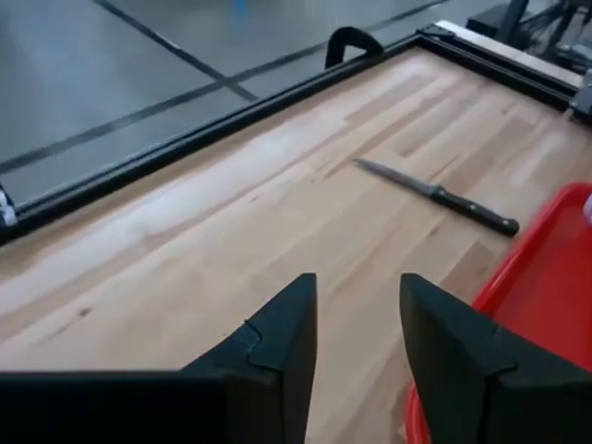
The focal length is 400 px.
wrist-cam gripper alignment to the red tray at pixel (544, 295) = Right: 8.2 in, then down: 5.8 in
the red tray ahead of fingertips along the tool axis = 10.1 in
